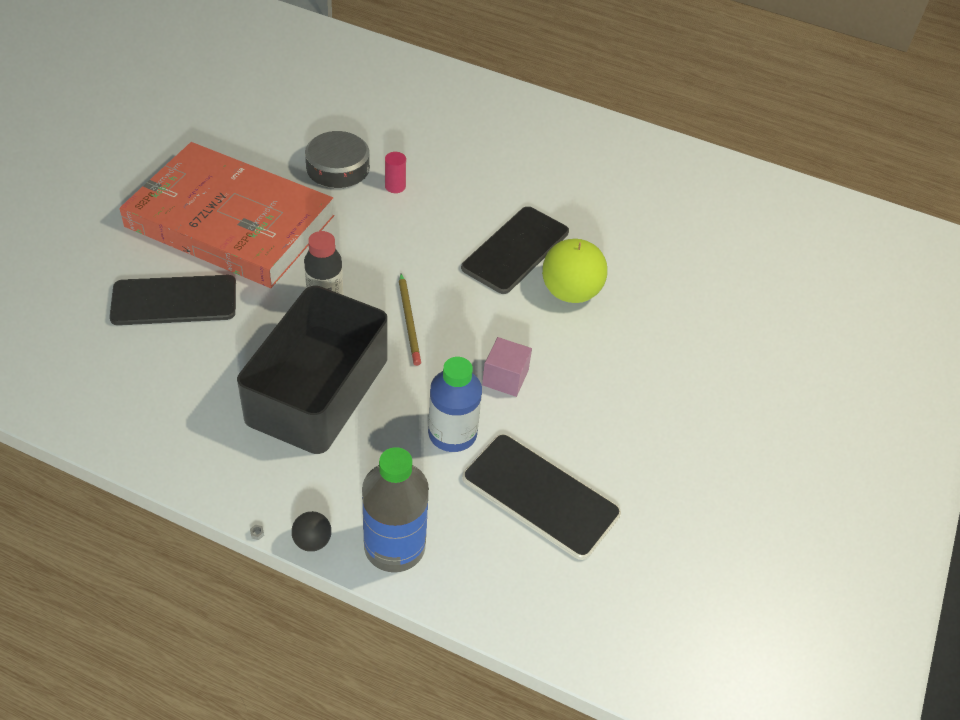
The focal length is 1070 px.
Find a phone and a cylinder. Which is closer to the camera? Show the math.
Phone: pixel (542, 496), depth ≈ 112.3 cm
Cylinder: pixel (395, 172), depth ≈ 139.4 cm
Depths: 112.3 < 139.4
Answer: phone
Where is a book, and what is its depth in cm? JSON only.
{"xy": [228, 213], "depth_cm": 133.0}
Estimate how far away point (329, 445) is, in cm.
115.1
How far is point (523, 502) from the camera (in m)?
1.117
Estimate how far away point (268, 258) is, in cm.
128.5
